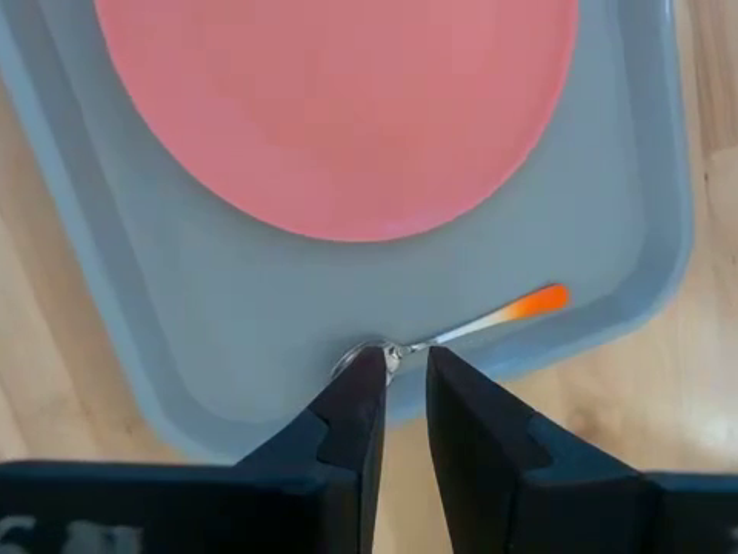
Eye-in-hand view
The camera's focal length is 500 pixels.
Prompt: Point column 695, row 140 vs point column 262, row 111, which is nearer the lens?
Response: Point column 262, row 111.

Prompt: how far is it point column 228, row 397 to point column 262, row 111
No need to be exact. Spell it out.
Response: One hundred fifty-eight millimetres.

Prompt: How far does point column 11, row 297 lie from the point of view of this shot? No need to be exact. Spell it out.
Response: Two hundred forty-five millimetres.

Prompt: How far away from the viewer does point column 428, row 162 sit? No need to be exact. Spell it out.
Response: Two hundred eighty millimetres.

